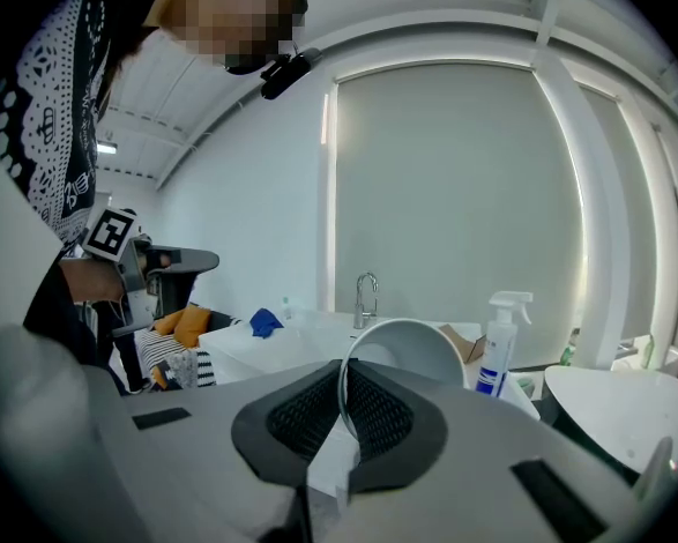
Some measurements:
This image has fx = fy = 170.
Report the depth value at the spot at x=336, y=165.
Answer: 103.5 centimeters
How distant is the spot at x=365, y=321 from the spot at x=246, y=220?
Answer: 107.3 centimeters
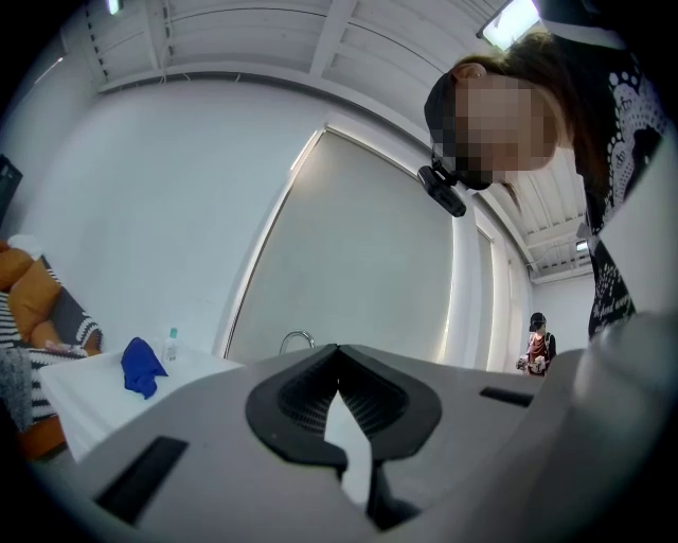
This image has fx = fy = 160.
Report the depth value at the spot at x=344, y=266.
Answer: 94.4 centimeters
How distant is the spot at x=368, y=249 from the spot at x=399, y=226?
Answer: 38.1 centimeters
